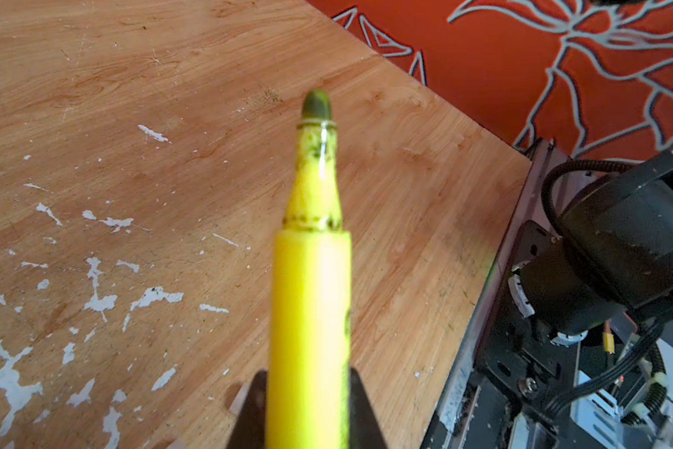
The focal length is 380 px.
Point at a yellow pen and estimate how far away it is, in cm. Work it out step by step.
Position in the image: (312, 243)
Opposite edges: (272, 306), (349, 307)
Size in the image = √((349 - 272)² + (307 - 306)²) = 77 px
Actual size ≈ 1.3 cm
Distance = focal length × actual size / size in the image = 380 × 1.3 / 77 = 6.4 cm
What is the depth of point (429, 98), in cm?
52.5
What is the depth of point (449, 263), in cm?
33.8
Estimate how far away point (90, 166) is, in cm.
28.6
